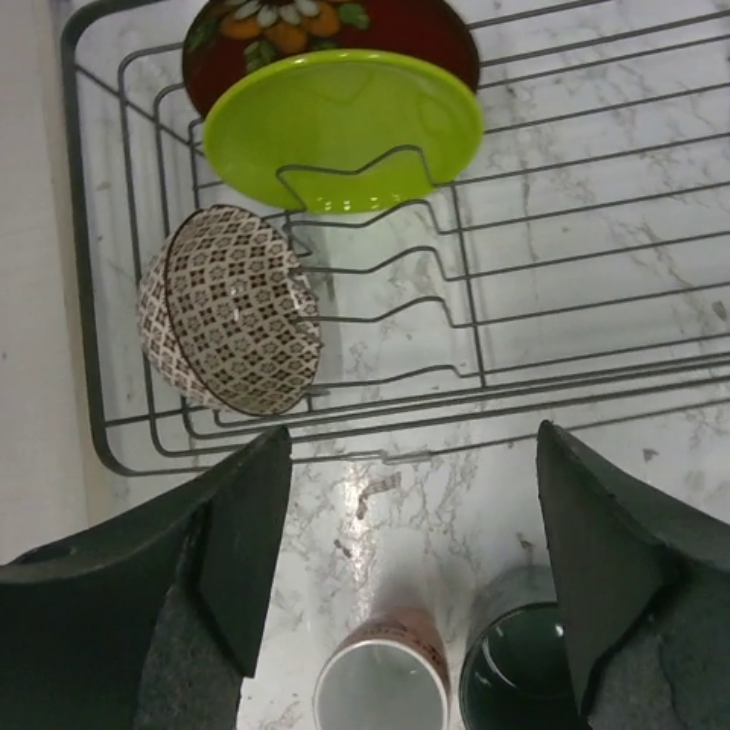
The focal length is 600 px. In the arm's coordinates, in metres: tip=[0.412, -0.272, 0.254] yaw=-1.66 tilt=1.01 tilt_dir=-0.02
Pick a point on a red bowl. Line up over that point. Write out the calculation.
Red bowl: pixel (327, 28)
Where the gripper would land: (454, 442)
Gap right in the image ≈ -0.049 m
Gap up in the image ≈ 0.184 m
Image right, in the arm's axes = (cos(yaw), sin(yaw)) = (cos(-1.66), sin(-1.66)) = (-0.089, -0.996)
Image up, in the arm's axes = (-sin(yaw), cos(yaw)) = (0.996, -0.089)
Move = gap right × image right + gap up × image up = -0.049 × (-0.089, -0.996) + 0.184 × (0.996, -0.089) = (0.188, 0.032) m
Target = tip + move = (0.412, -0.272) + (0.188, 0.032) = (0.600, -0.240) m
Distance to move = √(0.188² + 0.032²) = 0.191 m
Lined up before moving (within 0.02 m)? 0.191 ≥ 0.02, so no
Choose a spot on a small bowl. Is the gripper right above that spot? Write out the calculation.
Small bowl: pixel (230, 312)
Where the gripper would land: (454, 442)
Gap right in the image ≈ -0.130 m
Gap up in the image ≈ 0.077 m
Image right, in the arm's axes = (cos(yaw), sin(yaw)) = (cos(-1.66), sin(-1.66)) = (-0.089, -0.996)
Image up, in the arm's axes = (-sin(yaw), cos(yaw)) = (0.996, -0.089)
Move = gap right × image right + gap up × image up = -0.130 × (-0.089, -0.996) + 0.077 × (0.996, -0.089) = (0.088, 0.123) m
Target = tip + move = (0.412, -0.272) + (0.088, 0.123) = (0.500, -0.149) m
Distance to move = √(0.088² + 0.123²) = 0.151 m
Lined up (within 0.02 m)? 0.151 ≥ 0.02, so no
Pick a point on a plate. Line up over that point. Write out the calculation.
Plate: pixel (342, 128)
Where the gripper would land: (454, 442)
Gap right in the image ≈ -0.051 m
Gap up in the image ≈ 0.159 m
Image right, in the arm's axes = (cos(yaw), sin(yaw)) = (cos(-1.66), sin(-1.66)) = (-0.089, -0.996)
Image up, in the arm's axes = (-sin(yaw), cos(yaw)) = (0.996, -0.089)
Move = gap right × image right + gap up × image up = -0.051 × (-0.089, -0.996) + 0.159 × (0.996, -0.089) = (0.163, 0.037) m
Target = tip + move = (0.412, -0.272) + (0.163, 0.037) = (0.575, -0.235) m
Distance to move = √(0.163² + 0.037²) = 0.167 m
Lined up before moving (within 0.02 m)? 0.167 ≥ 0.02, so no
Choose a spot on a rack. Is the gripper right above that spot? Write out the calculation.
Rack: pixel (654, 228)
Where the gripper would land: (454, 442)
Gap right in the image ≈ 0.129 m
Gap up in the image ≈ 0.135 m
Image right, in the arm's axes = (cos(yaw), sin(yaw)) = (cos(-1.66), sin(-1.66)) = (-0.089, -0.996)
Image up, in the arm's axes = (-sin(yaw), cos(yaw)) = (0.996, -0.089)
Move = gap right × image right + gap up × image up = 0.129 × (-0.089, -0.996) + 0.135 × (0.996, -0.089) = (0.123, -0.140) m
Target = tip + move = (0.412, -0.272) + (0.123, -0.140) = (0.535, -0.412) m
Distance to move = √(0.123² + (-0.140)²) = 0.186 m
Lined up (within 0.02 m)? 0.186 ≥ 0.02, so no
